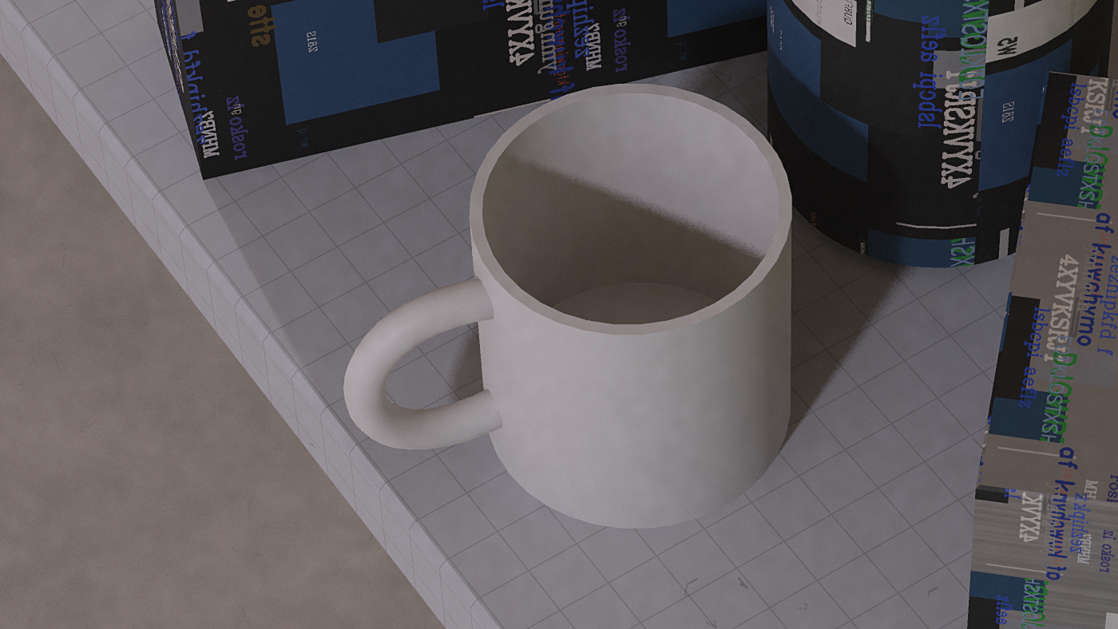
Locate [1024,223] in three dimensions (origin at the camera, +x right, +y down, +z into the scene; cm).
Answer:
(10.8, -2.1, 108.1)

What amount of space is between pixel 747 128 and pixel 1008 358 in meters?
0.092

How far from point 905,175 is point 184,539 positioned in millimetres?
834

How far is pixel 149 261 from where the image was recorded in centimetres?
201.9

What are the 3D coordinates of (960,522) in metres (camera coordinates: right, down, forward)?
(0.097, 0.050, 1.128)

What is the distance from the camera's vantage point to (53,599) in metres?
1.913

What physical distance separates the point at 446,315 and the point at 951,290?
5.92 inches

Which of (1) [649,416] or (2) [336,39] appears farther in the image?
(2) [336,39]

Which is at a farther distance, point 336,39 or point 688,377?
point 336,39

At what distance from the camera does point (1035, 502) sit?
103.7 cm

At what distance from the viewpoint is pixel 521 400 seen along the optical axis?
1.108m

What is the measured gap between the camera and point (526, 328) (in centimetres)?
108.2

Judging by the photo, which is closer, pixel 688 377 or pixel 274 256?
pixel 688 377

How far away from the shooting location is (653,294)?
1.168 meters

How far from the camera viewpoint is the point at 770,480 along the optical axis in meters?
1.137

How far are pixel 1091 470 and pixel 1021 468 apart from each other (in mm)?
15

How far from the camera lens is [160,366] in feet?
6.508
